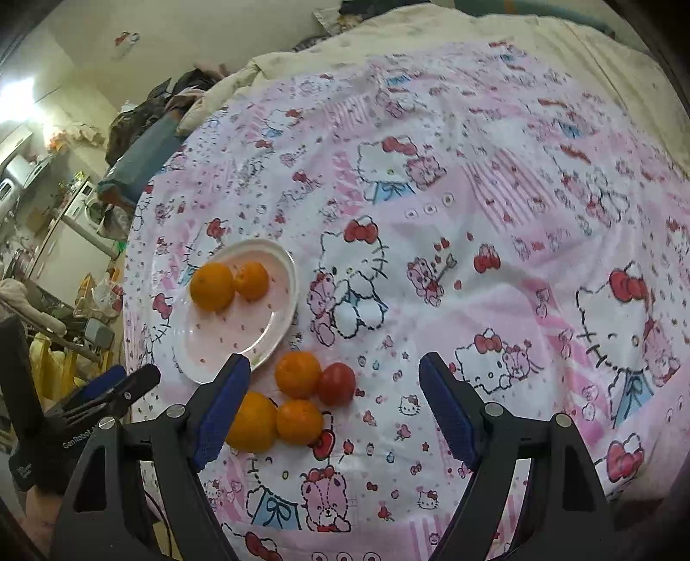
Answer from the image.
**Question:** How far off is the spot at pixel (384, 480) from whoever took this picture?
**Answer:** 157 millimetres.

**Question:** From where this photo was taken, how far away is the spot at pixel (487, 147)?
**Answer:** 253 millimetres.

**Question:** I'm wondering how far the spot at pixel (384, 480) is from the spot at pixel (187, 225).
**Answer:** 513 millimetres.

**Question:** The spot at pixel (187, 225) is less than 300 millimetres from camera, true?
**Answer:** No.

**Question:** Estimate the distance that separates the spot at pixel (487, 186) and the spot at pixel (554, 215).
**Answer:** 82 millimetres.

**Question:** how far away is the spot at pixel (525, 329) from the camera in this shot
**Answer:** 179 millimetres.

**Question:** So how far away from us is the spot at pixel (554, 215) in this picture?
**Answer:** 188 millimetres.

